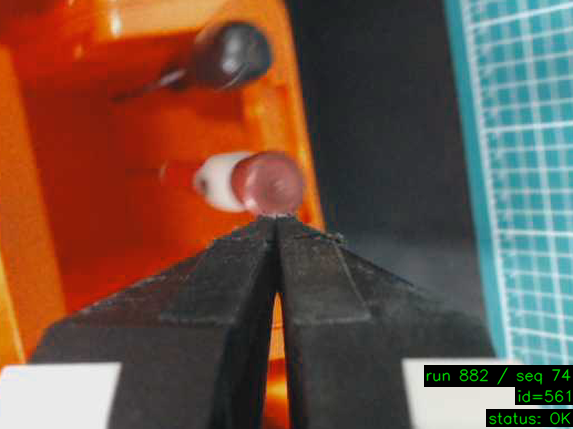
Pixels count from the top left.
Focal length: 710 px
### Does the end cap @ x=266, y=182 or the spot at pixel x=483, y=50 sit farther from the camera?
the spot at pixel x=483, y=50

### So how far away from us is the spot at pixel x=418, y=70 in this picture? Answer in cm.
36.3 cm

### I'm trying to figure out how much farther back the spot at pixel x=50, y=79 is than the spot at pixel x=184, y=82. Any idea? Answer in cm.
5.0 cm

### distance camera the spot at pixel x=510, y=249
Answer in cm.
34.3 cm

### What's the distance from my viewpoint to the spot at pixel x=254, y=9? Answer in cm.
21.5 cm

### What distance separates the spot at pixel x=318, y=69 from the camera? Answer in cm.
41.6 cm

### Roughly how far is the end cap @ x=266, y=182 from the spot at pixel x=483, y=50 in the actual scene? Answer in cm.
18.6 cm

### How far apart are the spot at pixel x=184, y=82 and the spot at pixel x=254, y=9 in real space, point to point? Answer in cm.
3.2 cm

